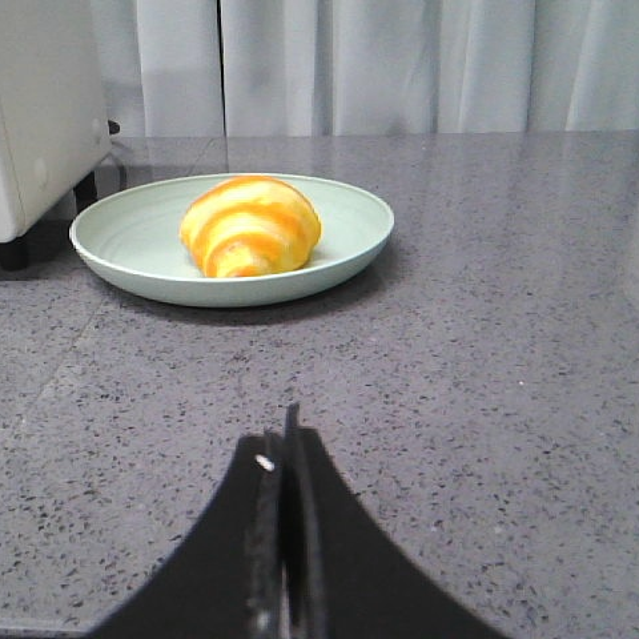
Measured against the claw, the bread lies left.
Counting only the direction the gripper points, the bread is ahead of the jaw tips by 24.9 centimetres.
